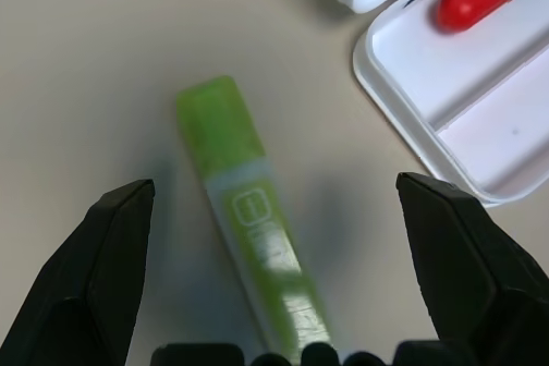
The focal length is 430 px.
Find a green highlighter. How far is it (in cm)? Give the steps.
Position in the image: (216, 124)
Edge pixels: (222, 234), (282, 210)
Span in pixels = sqrt((282 - 222)^2 + (234 - 210)^2) = 65 px
Real span: about 2.4 cm
Distance = focal length * real span / span in pixels = 430 * 2.4 / 65 = 15.9 cm
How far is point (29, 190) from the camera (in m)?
0.163
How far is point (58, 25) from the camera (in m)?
0.171
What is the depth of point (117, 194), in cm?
11.1
